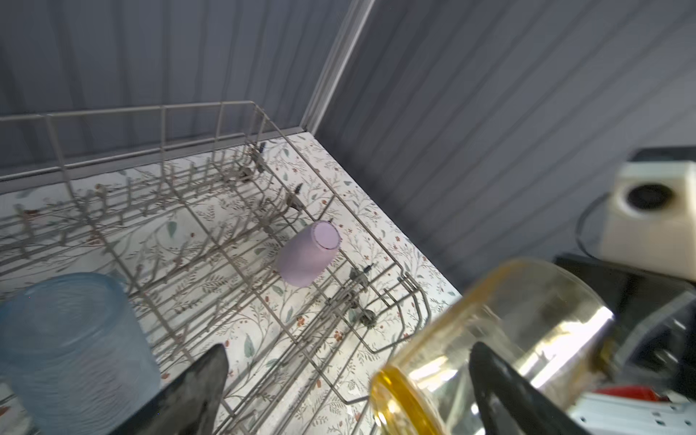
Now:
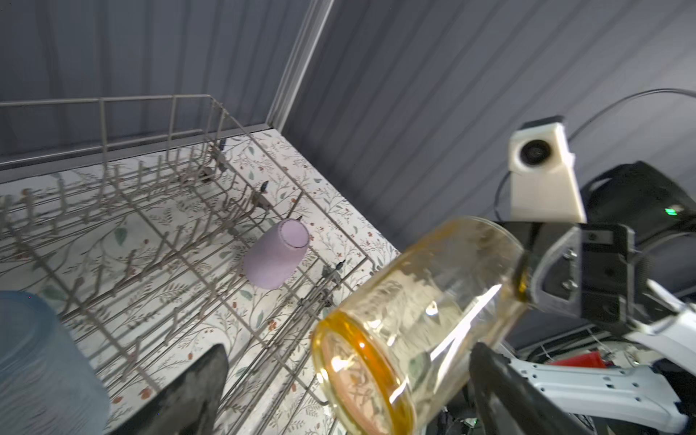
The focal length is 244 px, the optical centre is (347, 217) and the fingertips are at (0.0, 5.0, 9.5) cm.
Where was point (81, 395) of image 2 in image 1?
[141, 368]
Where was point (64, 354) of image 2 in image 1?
[131, 330]
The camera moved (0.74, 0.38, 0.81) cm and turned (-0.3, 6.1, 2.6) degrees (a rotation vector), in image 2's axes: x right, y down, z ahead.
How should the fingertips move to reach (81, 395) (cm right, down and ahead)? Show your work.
In image 1: (141, 368)
Lens distortion: small
Without the rotation = (141, 368) rotated by (0.3, -6.1, -2.6) degrees = (101, 392)
Disparity in x = 101 − 81 = 20 px
Pixels from centre = 101 − 347 = -246 px
Depth = (focal length × move right − pixels from centre × move ahead) / disparity = (244 × 0.74 − (-246) × 0.81) / 20 = (180.56 − (-199.26)) / 20 = 379.82 / 20 = 19.0 cm
Right of the camera ≈ -20.8 cm
Down from the camera ≈ 13.1 cm
From the fingertips = (right, down, depth) − fingertips = (-20.8, 13.1, 19.0) − (0.0, 5.0, 9.5) = (-20.8, 8.1, 9.5) cm
If I closed now, would that point be between the fingertips? no
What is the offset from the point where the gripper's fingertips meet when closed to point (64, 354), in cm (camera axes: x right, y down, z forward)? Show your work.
In image 1: (131, 330)
Lens distortion: small
Without the rotation = (131, 330) rotated by (0.3, -6.1, -2.6) degrees = (87, 352)
Disparity in x = 87 − 64 = 23 px
Pixels from centre = 87 − 347 = -260 px
Depth = (focal length × move right − pixels from centre × move ahead) / disparity = (244 × 0.74 − (-260) × 0.81) / 23 = (180.56 − (-210.6)) / 23 = 391.16 / 23 = 17.0 cm
Right of the camera ≈ -19.8 cm
Down from the camera ≈ 9.0 cm
From the fingertips = (right, down, depth) − fingertips = (-19.8, 9.0, 17.0) − (0.0, 5.0, 9.5) = (-19.8, 4.0, 7.5) cm
If I closed now, would that point be between the fingertips? no
